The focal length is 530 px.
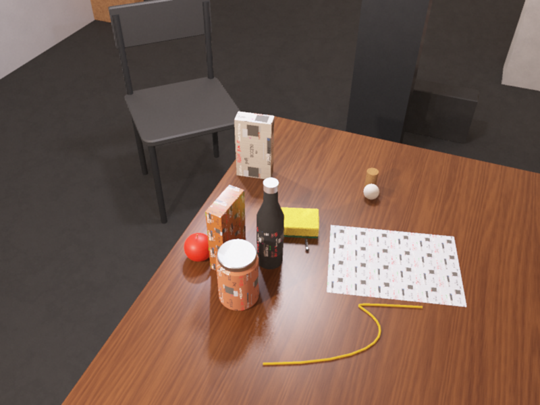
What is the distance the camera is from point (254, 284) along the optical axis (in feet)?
3.552

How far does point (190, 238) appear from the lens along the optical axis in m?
1.195

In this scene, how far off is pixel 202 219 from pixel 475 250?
26.06 inches

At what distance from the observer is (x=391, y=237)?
1.285m

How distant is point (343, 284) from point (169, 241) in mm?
1313

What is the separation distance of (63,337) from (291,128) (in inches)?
45.48

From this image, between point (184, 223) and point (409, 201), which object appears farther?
point (184, 223)

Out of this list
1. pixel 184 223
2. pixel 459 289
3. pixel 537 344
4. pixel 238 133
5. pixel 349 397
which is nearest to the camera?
pixel 349 397

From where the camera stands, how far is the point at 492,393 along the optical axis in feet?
3.233

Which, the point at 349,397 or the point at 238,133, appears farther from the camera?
the point at 238,133

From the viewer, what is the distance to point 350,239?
4.194ft

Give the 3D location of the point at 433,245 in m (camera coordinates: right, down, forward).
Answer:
(0.388, 0.102, 1.266)

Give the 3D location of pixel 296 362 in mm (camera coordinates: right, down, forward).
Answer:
(51, 309, 1025)

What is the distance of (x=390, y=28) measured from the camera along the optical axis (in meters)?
2.335

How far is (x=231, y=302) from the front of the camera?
1.097 m

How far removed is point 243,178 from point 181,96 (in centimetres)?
106.1

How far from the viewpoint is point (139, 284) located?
215.9 centimetres
